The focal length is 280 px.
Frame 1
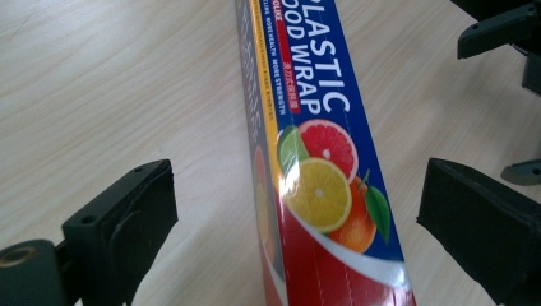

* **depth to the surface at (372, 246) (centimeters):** 11
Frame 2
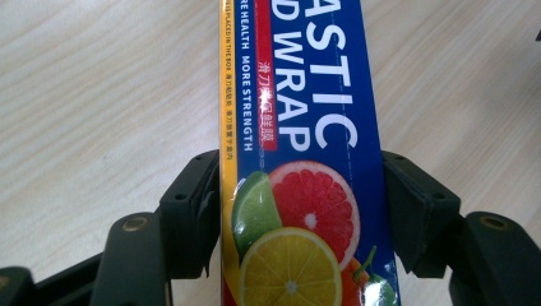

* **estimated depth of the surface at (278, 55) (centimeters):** 9
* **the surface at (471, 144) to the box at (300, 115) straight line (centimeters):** 13
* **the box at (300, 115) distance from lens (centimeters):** 8
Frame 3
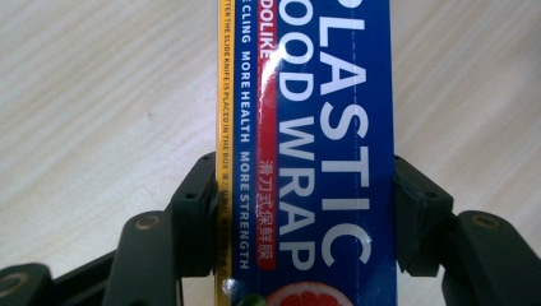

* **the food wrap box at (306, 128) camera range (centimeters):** 8
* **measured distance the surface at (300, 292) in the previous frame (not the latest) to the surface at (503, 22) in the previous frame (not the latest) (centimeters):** 22
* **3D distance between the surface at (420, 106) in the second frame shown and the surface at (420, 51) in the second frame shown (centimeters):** 4
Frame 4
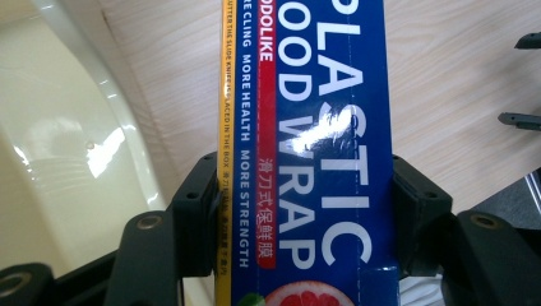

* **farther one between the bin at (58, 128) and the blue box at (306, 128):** bin
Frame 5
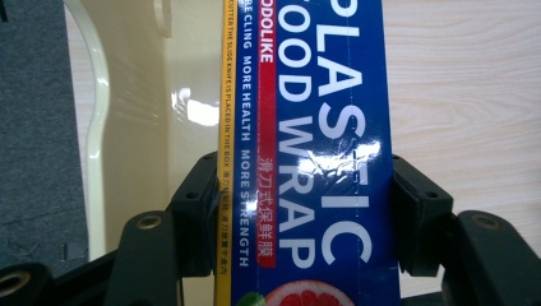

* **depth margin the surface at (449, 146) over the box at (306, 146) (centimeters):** 30
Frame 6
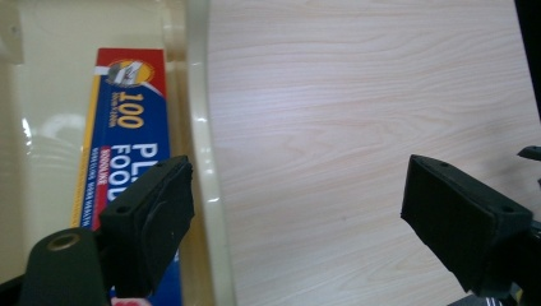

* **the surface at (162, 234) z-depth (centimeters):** 8
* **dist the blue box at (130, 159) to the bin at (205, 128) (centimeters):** 5
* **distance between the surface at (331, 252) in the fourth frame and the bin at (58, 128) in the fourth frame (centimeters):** 32
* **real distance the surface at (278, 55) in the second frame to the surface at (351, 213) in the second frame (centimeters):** 5
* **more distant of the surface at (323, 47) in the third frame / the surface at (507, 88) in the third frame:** surface at (507, 88) in the third frame
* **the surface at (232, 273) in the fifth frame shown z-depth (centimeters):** 8
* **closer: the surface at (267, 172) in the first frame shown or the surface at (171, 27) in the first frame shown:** surface at (267, 172) in the first frame shown
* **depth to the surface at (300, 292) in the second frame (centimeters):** 7
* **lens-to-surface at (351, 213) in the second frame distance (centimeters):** 8
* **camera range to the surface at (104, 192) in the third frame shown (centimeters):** 12
